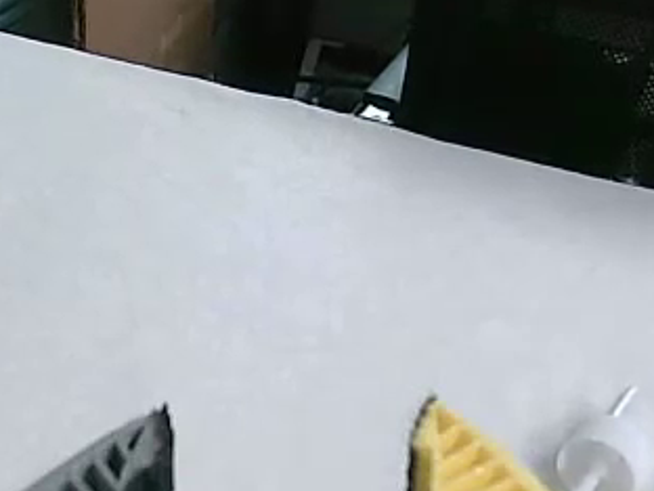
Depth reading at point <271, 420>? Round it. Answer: about 30 centimetres
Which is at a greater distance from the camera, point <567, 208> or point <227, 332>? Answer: point <567, 208>
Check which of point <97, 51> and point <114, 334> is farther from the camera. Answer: point <97, 51>
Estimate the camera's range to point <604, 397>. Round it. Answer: about 34 centimetres
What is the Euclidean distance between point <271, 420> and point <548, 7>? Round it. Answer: about 38 centimetres
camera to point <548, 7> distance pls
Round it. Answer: about 58 centimetres
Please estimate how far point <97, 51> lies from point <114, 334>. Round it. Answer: about 80 centimetres
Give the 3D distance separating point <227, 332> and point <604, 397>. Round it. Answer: about 13 centimetres
